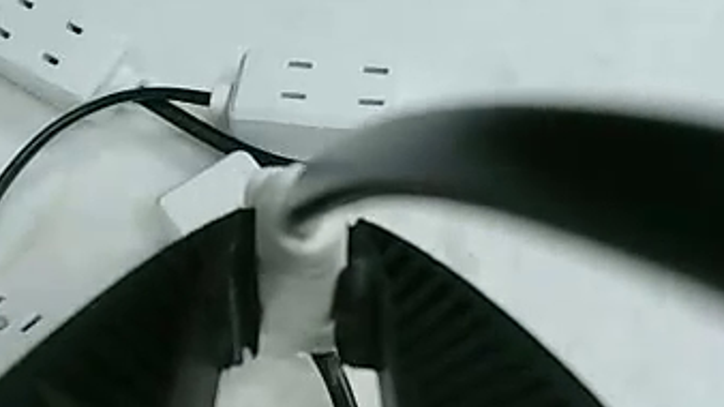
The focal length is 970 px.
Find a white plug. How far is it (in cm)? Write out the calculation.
Position in the image: (39, 43)
Edges: (26, 90), (73, 11)
Apparent span = sqrt((73 - 26)^2 + (90 - 11)^2) = 92 px
True span: about 2.9 cm
Distance from the camera = focal length * true span / apparent span = 970 * 2.9 / 92 = 30.6 cm
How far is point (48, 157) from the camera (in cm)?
29.2
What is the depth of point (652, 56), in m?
0.287
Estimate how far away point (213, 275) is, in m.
0.122
